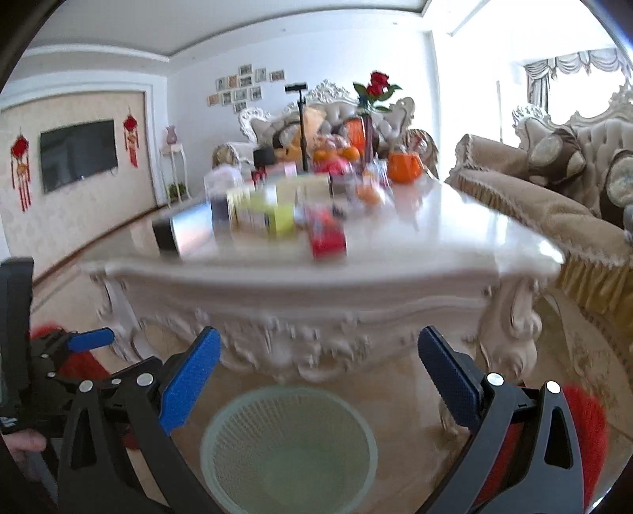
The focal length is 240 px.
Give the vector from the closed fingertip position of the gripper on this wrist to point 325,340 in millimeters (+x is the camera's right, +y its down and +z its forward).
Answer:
(5, 63, 158)

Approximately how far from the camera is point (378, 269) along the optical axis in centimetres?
21.4

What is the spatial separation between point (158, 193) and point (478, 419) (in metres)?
4.023

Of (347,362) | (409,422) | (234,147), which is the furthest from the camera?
(234,147)

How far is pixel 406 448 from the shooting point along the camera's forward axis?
399mm

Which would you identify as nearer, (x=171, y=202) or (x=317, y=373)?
(x=317, y=373)

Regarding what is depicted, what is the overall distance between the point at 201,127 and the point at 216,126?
0.260 metres

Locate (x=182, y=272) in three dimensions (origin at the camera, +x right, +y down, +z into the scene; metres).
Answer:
(-0.149, 0.014, 0.231)

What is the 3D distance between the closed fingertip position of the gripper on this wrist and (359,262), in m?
0.101

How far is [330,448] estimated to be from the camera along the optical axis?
15.27 inches

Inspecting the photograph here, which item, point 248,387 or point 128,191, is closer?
point 248,387

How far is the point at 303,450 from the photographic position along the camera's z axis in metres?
0.408

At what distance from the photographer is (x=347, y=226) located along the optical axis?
290 millimetres

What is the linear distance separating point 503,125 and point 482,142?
198.9cm

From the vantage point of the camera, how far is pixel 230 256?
23.1cm

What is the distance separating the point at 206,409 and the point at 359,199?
2.082 feet

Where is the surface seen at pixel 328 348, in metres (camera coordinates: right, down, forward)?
(0.010, 0.111, 0.289)

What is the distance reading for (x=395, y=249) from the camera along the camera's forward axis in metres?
0.226

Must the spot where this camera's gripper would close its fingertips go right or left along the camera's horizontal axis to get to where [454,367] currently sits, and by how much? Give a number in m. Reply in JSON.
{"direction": "right", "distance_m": 0.051}

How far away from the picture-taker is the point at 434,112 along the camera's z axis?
2418 millimetres

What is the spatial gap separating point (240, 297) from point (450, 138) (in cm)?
315.8

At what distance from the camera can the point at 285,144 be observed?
6.269ft

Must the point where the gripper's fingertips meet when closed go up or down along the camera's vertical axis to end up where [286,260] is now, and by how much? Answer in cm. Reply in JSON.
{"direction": "up", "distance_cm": 3.6}

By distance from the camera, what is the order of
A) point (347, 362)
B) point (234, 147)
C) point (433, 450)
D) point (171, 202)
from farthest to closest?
point (171, 202), point (234, 147), point (433, 450), point (347, 362)

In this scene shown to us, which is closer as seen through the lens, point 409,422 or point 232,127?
point 409,422

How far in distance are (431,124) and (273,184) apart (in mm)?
3030

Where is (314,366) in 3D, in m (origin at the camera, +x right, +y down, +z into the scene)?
(-0.008, 0.143, 0.303)
